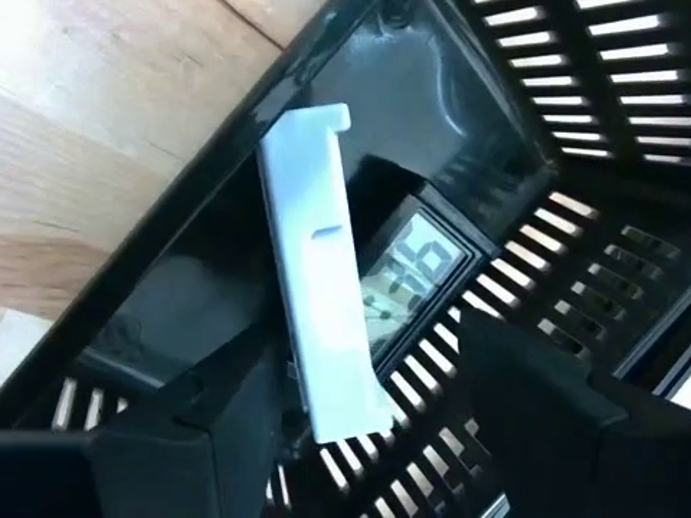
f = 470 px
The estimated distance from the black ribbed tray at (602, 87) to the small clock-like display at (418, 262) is 2.5 inches.
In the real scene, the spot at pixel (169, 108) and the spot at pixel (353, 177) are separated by 1.9 inches, point to point.
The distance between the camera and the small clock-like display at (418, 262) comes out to 5.5 inches.
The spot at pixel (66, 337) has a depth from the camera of 3.2 inches.
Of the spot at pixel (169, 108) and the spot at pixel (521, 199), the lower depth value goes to the spot at pixel (169, 108).
